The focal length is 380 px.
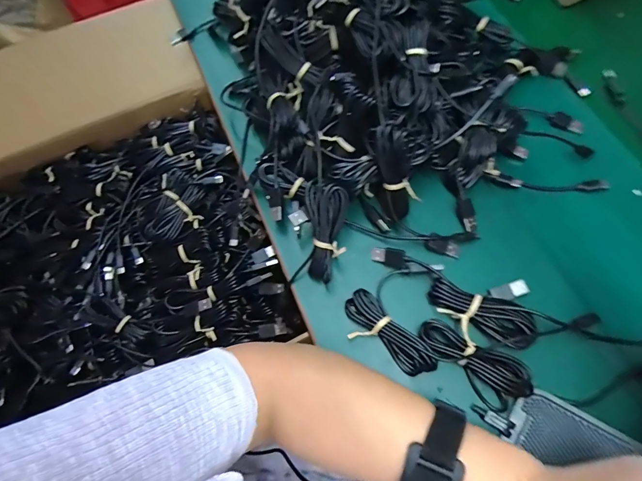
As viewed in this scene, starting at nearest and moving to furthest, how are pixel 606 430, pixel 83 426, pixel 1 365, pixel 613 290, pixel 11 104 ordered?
1. pixel 83 426
2. pixel 606 430
3. pixel 613 290
4. pixel 1 365
5. pixel 11 104

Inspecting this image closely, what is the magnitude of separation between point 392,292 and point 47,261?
16.78 inches

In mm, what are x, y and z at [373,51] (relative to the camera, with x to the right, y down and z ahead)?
(45, -162, 323)

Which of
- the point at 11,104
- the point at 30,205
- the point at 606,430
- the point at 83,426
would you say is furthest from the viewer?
the point at 11,104

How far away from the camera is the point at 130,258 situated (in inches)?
18.10

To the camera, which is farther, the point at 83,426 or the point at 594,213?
the point at 594,213

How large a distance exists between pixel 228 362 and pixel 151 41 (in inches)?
27.78

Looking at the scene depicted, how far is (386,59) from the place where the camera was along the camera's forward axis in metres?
0.335

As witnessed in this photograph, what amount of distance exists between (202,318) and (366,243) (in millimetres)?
197

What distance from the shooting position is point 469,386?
1.021 feet

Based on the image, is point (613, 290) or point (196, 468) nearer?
point (196, 468)

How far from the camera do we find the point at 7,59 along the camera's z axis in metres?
0.656

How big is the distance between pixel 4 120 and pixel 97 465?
89.0 cm

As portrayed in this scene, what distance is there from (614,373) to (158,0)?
74.7 centimetres

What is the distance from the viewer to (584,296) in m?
0.385

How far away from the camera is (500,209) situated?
14.63 inches

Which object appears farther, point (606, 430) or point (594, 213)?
point (594, 213)

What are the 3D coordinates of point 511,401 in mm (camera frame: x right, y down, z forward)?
(151, 128, 300)

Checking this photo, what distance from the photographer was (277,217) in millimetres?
360

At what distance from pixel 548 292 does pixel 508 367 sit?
0.447 ft

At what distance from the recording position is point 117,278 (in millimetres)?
456

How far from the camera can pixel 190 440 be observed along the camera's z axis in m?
0.226

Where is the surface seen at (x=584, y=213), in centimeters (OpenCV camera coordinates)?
(25.4, -2.6, 36.3)
